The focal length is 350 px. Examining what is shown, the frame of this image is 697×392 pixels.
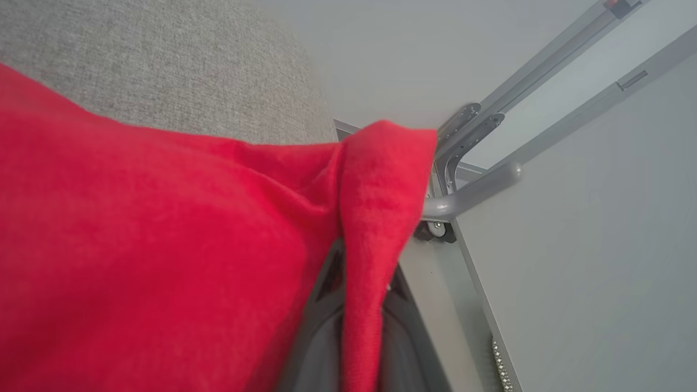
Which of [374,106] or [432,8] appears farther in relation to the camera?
[374,106]

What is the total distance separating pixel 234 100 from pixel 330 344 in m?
0.149

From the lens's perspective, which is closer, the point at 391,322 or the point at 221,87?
the point at 391,322

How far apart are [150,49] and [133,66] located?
0.052 feet

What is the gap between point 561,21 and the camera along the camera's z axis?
21.28 inches

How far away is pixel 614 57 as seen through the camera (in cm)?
54.7

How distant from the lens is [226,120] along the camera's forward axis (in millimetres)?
172

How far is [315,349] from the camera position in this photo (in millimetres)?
65

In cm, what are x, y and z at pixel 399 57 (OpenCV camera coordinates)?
(8.1, -21.9, 56.9)

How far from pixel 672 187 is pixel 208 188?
50.3 cm

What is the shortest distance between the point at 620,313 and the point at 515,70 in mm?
414

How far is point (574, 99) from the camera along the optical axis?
0.588 m

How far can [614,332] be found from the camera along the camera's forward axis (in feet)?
1.318

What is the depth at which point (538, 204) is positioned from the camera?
540mm

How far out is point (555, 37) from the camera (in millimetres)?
562

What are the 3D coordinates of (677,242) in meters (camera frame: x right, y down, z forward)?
(0.367, 0.051, 0.374)

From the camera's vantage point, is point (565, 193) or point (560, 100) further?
point (560, 100)
